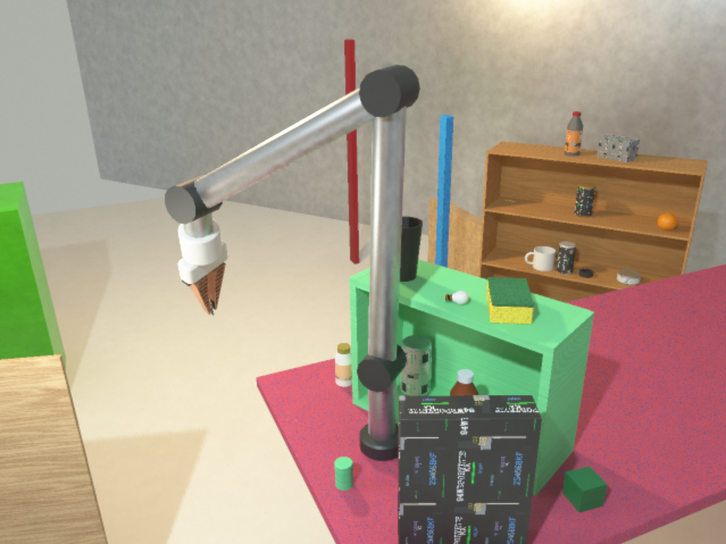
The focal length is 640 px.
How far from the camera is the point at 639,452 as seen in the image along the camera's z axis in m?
1.235

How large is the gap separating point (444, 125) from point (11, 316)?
6.039ft

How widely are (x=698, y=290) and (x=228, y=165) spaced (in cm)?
147.9

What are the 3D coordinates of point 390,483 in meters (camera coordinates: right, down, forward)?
(0.050, 0.388, 1.167)

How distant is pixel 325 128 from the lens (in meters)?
0.990

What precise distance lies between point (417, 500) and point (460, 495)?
2.58 inches

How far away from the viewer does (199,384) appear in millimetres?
2763

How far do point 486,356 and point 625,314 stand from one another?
647 millimetres

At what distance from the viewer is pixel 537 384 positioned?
1.246 metres

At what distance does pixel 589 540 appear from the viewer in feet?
3.420

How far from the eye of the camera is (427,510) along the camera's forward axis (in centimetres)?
97.3

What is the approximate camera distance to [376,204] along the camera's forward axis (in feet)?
3.378

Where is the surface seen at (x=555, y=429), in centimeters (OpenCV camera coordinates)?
(33.8, 27.7, 112.0)

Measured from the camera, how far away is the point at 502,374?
1.295 m

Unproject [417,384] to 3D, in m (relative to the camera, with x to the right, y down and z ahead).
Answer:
(0.117, 0.241, 1.365)

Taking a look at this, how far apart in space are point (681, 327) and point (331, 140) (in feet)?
3.825

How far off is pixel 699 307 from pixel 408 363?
3.115ft

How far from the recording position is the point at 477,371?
4.386 ft
